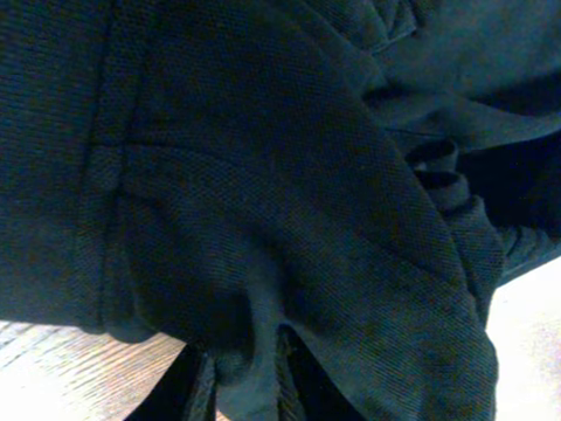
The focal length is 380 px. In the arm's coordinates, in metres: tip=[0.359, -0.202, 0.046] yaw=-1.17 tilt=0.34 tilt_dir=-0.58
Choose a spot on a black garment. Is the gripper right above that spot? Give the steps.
Black garment: at (260, 177)
Going straight down, the gripper lands at: (235, 326)
Error right in the image ≈ 0.008 m
Error up in the image ≈ 0.040 m
Image right, in the arm's axes = (cos(yaw), sin(yaw)) = (cos(-1.17), sin(-1.17)) = (0.390, -0.921)
Image up, in the arm's axes = (-sin(yaw), cos(yaw)) = (0.921, 0.390)
Move = error right × image right + error up × image up = 0.008 × (0.390, -0.921) + 0.040 × (0.921, 0.390) = (0.040, 0.008) m
Goal = tip + move = (0.359, -0.202) + (0.040, 0.008) = (0.399, -0.194) m
Distance to move = √(0.040² + 0.008²) = 0.041 m
Lined up (within 0.02 m)? 0.041 ≥ 0.02, so no
